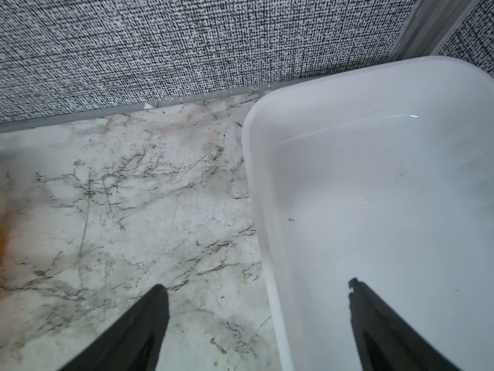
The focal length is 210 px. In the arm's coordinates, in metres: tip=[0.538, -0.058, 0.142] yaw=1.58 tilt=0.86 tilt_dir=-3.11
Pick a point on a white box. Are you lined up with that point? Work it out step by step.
White box: at (418, 209)
Going straight down, the gripper lands at: (263, 284)
Gap right in the image ≈ 0.175 m
Gap up in the image ≈ 0.072 m
Image right, in the arm's axes = (cos(yaw), sin(yaw)) = (cos(1.58), sin(1.58)) = (-0.009, 1.000)
Image up, in the arm's axes = (-sin(yaw), cos(yaw)) = (-1.000, -0.009)
Move = gap right · image right + gap up · image up = 0.175 · (-0.009, 1.000) + 0.072 · (-1.000, -0.009) = (-0.074, 0.174) m
New position = tip + move = (0.538, -0.058) + (-0.074, 0.174) = (0.464, 0.116) m
Distance to move = √((-0.074)² + 0.174²) = 0.189 m
Lined up (within 0.02 m)? 0.189 ≥ 0.02, so no
